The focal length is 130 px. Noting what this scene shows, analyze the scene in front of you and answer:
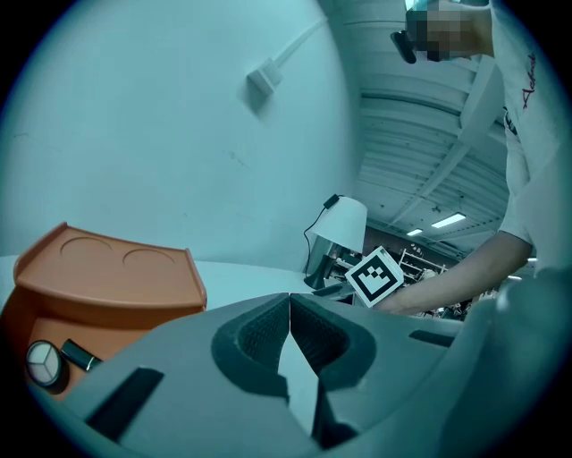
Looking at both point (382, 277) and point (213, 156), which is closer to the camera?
point (382, 277)

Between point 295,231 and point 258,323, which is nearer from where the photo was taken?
point 258,323

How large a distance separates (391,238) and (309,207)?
5090mm

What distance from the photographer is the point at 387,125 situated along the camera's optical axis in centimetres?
131.2

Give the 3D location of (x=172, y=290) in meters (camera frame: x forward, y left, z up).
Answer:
(0.132, 0.148, -0.082)

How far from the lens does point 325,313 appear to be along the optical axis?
0.239ft

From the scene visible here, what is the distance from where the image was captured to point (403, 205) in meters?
2.967

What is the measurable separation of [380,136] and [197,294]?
248.6 cm

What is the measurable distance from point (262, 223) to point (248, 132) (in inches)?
12.68

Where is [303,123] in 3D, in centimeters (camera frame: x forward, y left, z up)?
(51.6, -6.9, 45.4)

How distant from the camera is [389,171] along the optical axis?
216.8 centimetres

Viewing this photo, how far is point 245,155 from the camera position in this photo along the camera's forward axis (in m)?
0.366

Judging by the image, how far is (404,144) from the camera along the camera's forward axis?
142.7cm

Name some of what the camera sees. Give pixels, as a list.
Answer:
- box (108, 287)

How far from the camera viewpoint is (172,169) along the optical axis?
22.9 cm

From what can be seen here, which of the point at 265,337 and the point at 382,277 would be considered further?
the point at 382,277

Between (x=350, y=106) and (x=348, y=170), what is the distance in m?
0.626

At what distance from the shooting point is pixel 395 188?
8.298 ft
